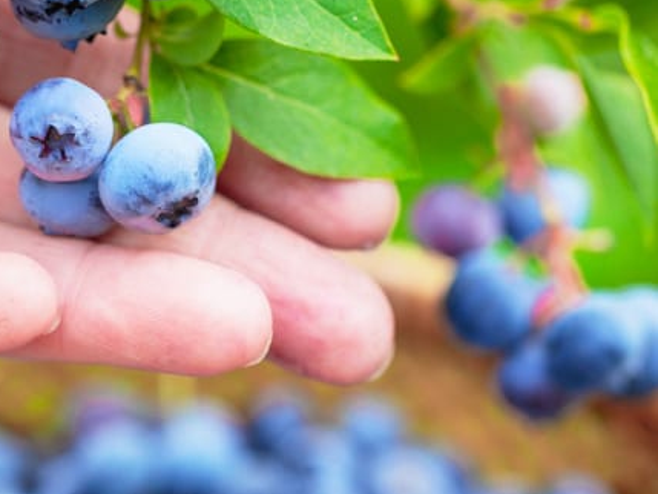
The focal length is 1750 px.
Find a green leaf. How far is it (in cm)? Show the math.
Location: (310, 112)
Endpoints: (212, 60), (411, 164)
Span in pixels = sqrt((411 - 212)^2 + (164 - 60)^2) = 225 px
Physical span ≈ 3.5 cm
Depth = focal length * physical span / span in pixels = 1750 * 3.5 / 225 = 27.2 cm
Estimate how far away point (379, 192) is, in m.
0.29
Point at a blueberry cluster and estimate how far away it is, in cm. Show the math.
Location: (105, 167)
Endpoints: (9, 132), (209, 200)
Span in pixels = sqrt((209 - 9)^2 + (200 - 132)^2) = 211 px
Physical span ≈ 3.0 cm
Depth = focal length * physical span / span in pixels = 1750 * 3.0 / 211 = 24.9 cm
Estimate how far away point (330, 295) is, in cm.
28.1
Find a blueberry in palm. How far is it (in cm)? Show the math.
Location: (157, 177)
Endpoints: (105, 207), (209, 148)
Span in pixels = sqrt((209 - 105)^2 + (207 - 148)^2) = 120 px
Physical span ≈ 1.7 cm
Depth = focal length * physical span / span in pixels = 1750 * 1.7 / 120 = 24.8 cm
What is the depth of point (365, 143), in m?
0.27
